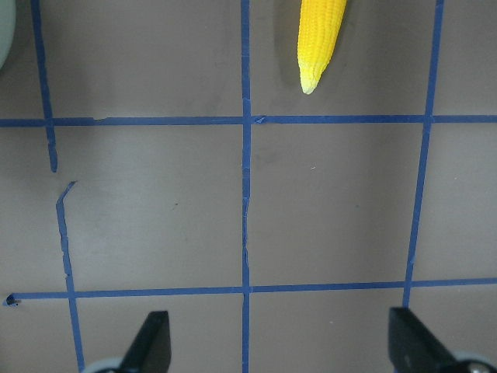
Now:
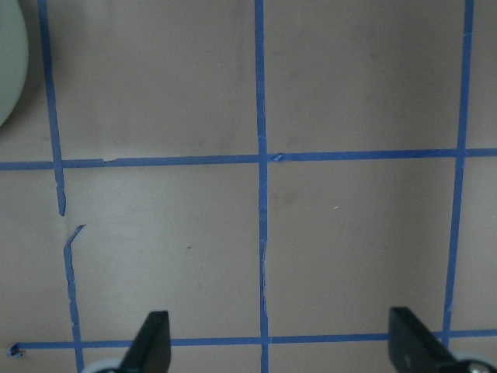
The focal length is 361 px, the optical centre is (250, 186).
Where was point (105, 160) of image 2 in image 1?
[95, 119]
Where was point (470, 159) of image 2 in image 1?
[436, 125]
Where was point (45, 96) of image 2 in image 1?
[35, 55]
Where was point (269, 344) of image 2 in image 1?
[250, 293]
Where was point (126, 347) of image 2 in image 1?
[117, 296]
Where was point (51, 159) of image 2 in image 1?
[42, 117]
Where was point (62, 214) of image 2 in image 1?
[54, 171]
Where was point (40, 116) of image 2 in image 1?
[30, 74]
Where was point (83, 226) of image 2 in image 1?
[75, 182]
